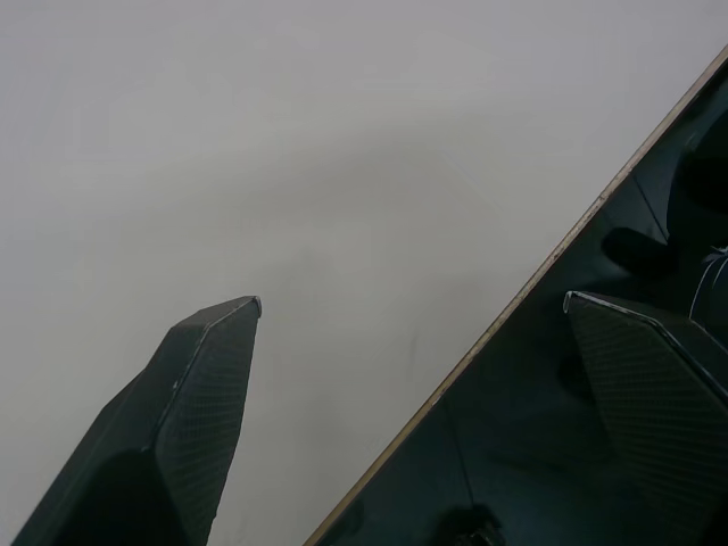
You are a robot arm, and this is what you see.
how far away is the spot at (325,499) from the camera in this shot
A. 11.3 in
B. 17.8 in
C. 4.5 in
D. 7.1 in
C
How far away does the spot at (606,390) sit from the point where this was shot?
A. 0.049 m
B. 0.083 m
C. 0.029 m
B
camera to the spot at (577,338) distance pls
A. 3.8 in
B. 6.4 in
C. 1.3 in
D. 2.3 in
A
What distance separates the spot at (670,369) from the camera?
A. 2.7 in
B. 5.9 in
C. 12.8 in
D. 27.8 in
A
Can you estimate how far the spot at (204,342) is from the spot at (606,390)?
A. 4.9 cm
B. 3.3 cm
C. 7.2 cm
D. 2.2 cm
C
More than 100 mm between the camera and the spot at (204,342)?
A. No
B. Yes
A
